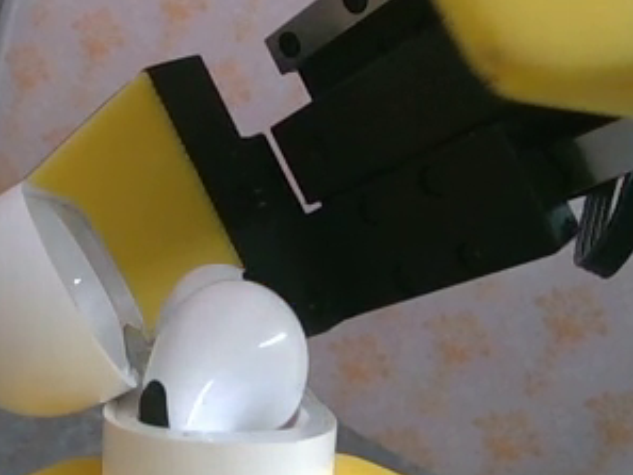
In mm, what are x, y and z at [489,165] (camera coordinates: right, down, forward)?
(29, -12, 147)

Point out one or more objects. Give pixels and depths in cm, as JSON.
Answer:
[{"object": "lid", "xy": [24, 307], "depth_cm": 6.7}]

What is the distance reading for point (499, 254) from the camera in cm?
15.1

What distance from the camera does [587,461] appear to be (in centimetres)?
74.4

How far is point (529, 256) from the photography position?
14.8 cm

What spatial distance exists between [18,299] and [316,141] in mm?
107

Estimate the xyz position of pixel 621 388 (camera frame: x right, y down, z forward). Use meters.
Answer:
(0.243, 0.121, 0.722)

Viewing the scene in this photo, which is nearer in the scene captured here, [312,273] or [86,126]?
[86,126]

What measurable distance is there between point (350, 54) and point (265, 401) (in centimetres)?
10.7

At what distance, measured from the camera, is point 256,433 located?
7.1 cm

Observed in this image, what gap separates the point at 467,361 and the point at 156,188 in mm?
631

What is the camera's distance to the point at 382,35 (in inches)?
6.38

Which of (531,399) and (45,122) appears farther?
(45,122)

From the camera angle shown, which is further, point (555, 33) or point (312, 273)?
point (312, 273)

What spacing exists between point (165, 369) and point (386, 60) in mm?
96

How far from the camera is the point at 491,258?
6.00 inches

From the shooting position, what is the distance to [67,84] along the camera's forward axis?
0.820 m

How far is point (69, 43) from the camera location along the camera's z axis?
2.646 feet
